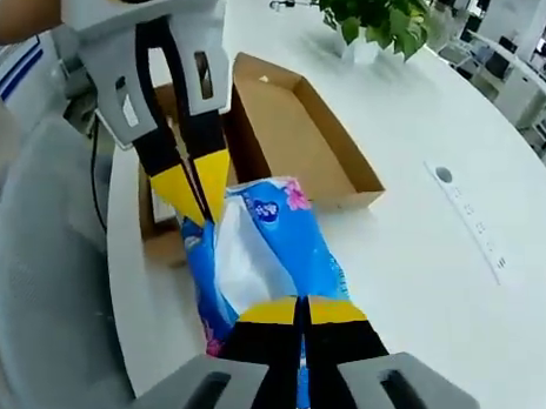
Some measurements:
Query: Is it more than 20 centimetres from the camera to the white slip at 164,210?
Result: Yep.
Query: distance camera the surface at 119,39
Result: Roughly 8.4 centimetres.
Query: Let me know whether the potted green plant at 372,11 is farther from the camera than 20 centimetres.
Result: Yep.
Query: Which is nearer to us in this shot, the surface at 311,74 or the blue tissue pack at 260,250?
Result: The blue tissue pack at 260,250.
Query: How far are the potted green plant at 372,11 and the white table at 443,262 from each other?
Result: Roughly 58.8 centimetres.
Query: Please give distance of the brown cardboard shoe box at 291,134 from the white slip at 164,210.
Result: Roughly 20.9 centimetres.
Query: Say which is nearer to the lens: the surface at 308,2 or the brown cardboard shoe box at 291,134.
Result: The brown cardboard shoe box at 291,134.
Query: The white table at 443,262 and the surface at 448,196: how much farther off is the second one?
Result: Roughly 6.4 centimetres.
